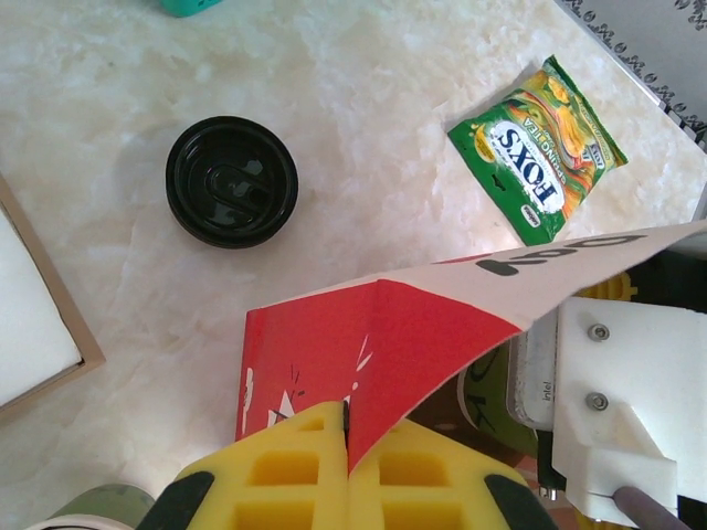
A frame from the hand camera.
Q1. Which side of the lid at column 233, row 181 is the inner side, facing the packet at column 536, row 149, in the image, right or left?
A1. right

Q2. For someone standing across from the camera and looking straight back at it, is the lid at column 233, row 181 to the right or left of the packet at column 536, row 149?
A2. right

